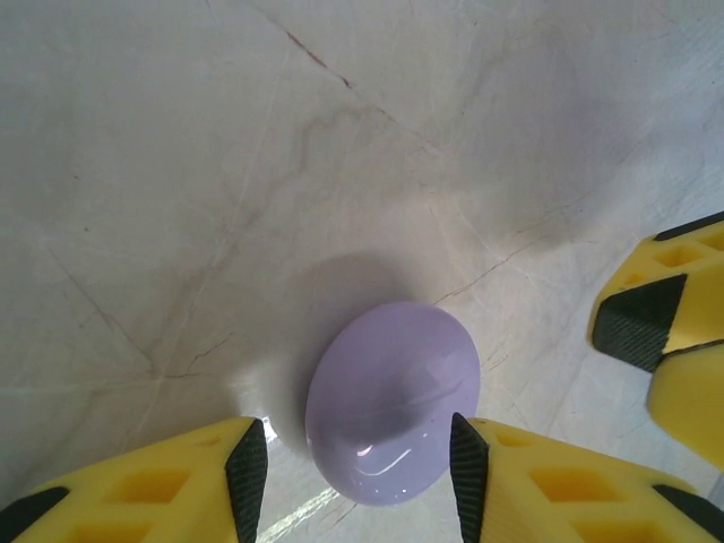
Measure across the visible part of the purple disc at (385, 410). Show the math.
Real size ≈ 4.7 cm
Endpoints: (342, 494), (437, 309)
Size in pixels = √((437 - 342)² + (494 - 309)²) = 208 px
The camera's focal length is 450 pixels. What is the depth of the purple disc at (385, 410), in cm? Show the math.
Depth = focal length × real size / size in pixels = 450 × 4.7 / 208 = 10.2 cm
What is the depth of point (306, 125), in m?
0.09
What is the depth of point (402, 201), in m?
0.11
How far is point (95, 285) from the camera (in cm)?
7.3
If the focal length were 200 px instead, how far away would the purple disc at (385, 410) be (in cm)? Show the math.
Depth = focal length × real size / size in pixels = 200 × 4.7 / 208 = 4.5 cm
